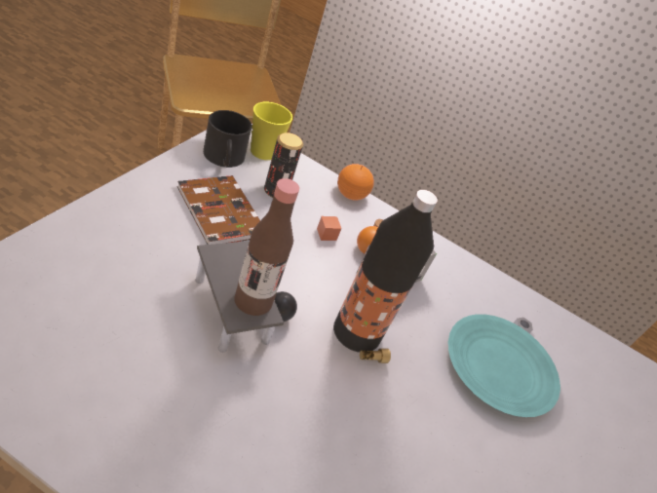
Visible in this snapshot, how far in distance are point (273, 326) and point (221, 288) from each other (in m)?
0.100

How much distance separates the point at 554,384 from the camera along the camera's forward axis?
1.022 meters

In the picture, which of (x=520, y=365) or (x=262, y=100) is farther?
(x=262, y=100)

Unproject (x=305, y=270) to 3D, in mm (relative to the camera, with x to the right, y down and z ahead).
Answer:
(-43, 45, 1074)

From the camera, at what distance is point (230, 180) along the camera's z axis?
117.6 centimetres

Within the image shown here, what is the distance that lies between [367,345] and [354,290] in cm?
10.9

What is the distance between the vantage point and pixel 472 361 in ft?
3.354

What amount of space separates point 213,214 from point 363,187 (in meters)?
0.327

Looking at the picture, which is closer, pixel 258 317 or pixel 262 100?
pixel 258 317

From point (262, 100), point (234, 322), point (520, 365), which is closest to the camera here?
point (234, 322)

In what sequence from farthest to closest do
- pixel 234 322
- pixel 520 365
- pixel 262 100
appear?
1. pixel 262 100
2. pixel 520 365
3. pixel 234 322

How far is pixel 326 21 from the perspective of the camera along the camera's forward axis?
154.1 centimetres

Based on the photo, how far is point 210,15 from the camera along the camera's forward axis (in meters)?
2.284

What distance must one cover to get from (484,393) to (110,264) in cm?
66.1

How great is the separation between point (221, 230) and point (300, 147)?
22.4 cm

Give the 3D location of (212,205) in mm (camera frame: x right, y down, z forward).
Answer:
(-223, -80, 1108)

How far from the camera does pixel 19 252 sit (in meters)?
0.921

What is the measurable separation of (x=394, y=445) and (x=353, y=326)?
193 millimetres

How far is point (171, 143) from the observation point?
8.856 ft

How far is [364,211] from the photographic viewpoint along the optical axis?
1.253 meters

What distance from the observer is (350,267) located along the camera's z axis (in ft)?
3.656

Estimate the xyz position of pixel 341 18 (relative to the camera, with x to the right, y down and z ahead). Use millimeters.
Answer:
(35, -602, 1513)
